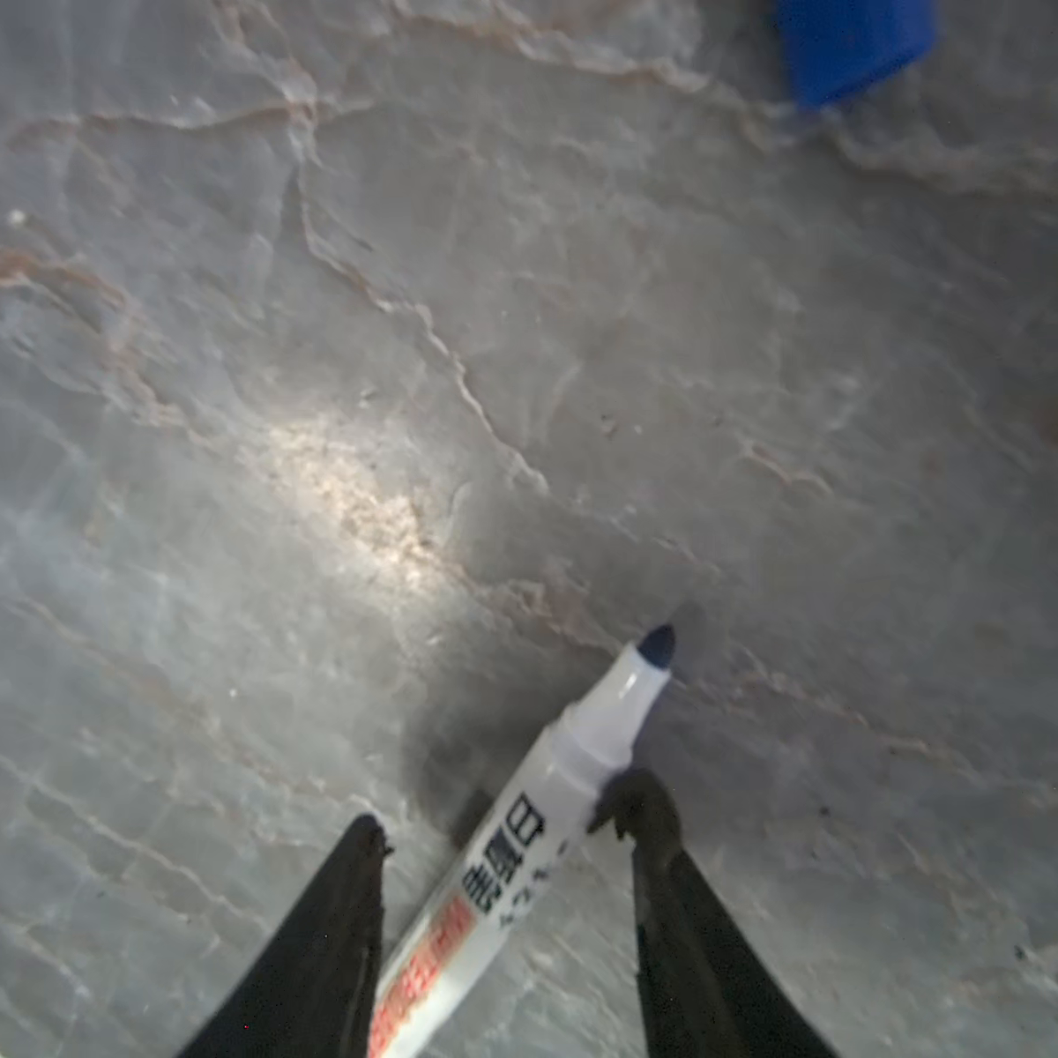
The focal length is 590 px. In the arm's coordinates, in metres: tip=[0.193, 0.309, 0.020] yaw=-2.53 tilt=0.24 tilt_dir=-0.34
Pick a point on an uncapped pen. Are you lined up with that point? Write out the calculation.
Uncapped pen: pixel (603, 725)
Spot straight below the gripper: (500, 845)
Error right in the image ≈ 0.016 m
Error up in the image ≈ 0.019 m
Image right, in the arm's axes = (cos(yaw), sin(yaw)) = (cos(-2.53), sin(-2.53)) = (-0.819, -0.574)
Image up, in the arm's axes = (-sin(yaw), cos(yaw)) = (0.574, -0.819)
Move = error right · image right + error up · image up = 0.016 · (-0.819, -0.574) + 0.019 · (0.574, -0.819) = (-0.002, -0.025) m
Target = tip + move = (0.193, 0.309) + (-0.002, -0.025) = (0.191, 0.284) m
Distance to move = √((-0.002)² + (-0.025)²) = 0.025 m
Lined up (within 0.02 m)? 0.025 ≥ 0.02, so no
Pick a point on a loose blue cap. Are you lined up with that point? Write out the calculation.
Loose blue cap: pixel (850, 41)
Spot straight below the gripper: (500, 845)
Error right in the image ≈ 0.037 m
Error up in the image ≈ 0.100 m
Image right, in the arm's axes = (cos(yaw), sin(yaw)) = (cos(-2.53), sin(-2.53)) = (-0.819, -0.574)
Image up, in the arm's axes = (-sin(yaw), cos(yaw)) = (0.574, -0.819)
Move = error right · image right + error up · image up = 0.037 · (-0.819, -0.574) + 0.100 · (0.574, -0.819) = (0.027, -0.103) m
Target = tip + move = (0.193, 0.309) + (0.027, -0.103) = (0.220, 0.206) m
Distance to move = √(0.027² + (-0.103)²) = 0.106 m
Lined up (within 0.02 m)? 0.106 ≥ 0.02, so no
